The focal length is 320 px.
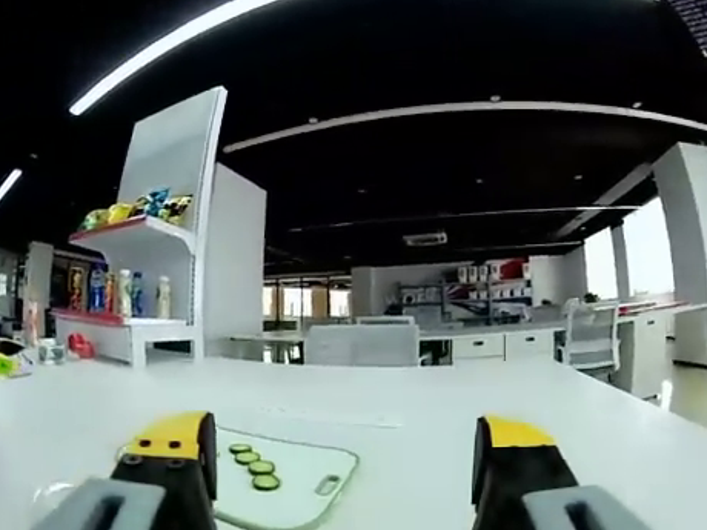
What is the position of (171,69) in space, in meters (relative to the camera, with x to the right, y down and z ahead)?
(-1.564, -1.684, 2.093)

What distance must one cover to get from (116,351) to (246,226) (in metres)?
2.788

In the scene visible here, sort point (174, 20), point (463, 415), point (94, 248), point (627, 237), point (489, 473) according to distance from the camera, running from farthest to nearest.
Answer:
point (627, 237), point (174, 20), point (94, 248), point (463, 415), point (489, 473)

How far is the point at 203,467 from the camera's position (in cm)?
7.7

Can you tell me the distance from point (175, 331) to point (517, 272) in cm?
551.7

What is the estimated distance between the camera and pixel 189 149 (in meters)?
1.364

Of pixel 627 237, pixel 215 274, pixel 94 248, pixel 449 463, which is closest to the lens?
pixel 449 463

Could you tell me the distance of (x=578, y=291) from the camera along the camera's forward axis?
5.038 metres

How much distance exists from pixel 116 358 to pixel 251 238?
2818 mm

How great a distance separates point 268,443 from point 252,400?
269 mm

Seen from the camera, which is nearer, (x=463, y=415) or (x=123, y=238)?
(x=463, y=415)

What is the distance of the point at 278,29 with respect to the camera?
6.192 ft

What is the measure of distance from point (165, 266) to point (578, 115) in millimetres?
3650

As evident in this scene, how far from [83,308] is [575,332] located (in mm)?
3108

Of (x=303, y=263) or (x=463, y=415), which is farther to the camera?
(x=303, y=263)

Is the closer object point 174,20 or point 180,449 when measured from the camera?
point 180,449

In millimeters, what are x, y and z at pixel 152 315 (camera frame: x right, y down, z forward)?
(-873, 223, 1208)

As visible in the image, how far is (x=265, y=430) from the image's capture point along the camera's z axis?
0.466 m

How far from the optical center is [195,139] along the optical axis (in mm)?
1366

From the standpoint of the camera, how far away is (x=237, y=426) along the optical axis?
0.473 meters

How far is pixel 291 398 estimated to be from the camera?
0.682 meters

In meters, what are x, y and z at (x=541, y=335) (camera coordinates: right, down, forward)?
(1.424, 0.535, 2.117)

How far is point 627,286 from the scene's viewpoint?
163.93 inches
